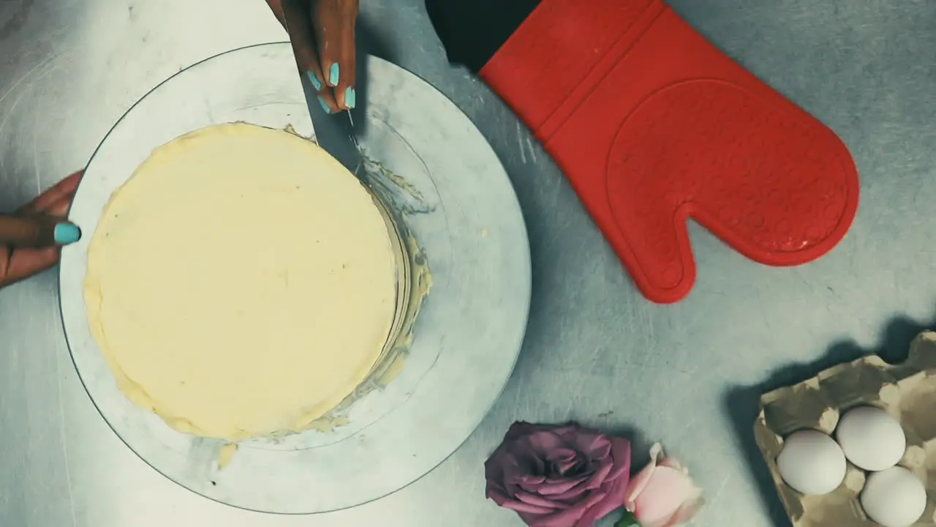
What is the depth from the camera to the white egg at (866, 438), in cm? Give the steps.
Edges: (835, 438), (905, 438)
Physical size across the line of sight ≈ 4.7 cm
Apparent size = 905 - 835 = 70 px
Focal length ≈ 670 px
Depth = focal length · physical size / apparent size = 670 · 4.7 / 70 = 45.0 cm
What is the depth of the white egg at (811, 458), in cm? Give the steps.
Edges: (776, 463), (846, 463)
Physical size across the line of sight ≈ 4.8 cm
Apparent size = 846 - 776 = 70 px
Depth = focal length · physical size / apparent size = 670 · 4.8 / 70 = 45.9 cm
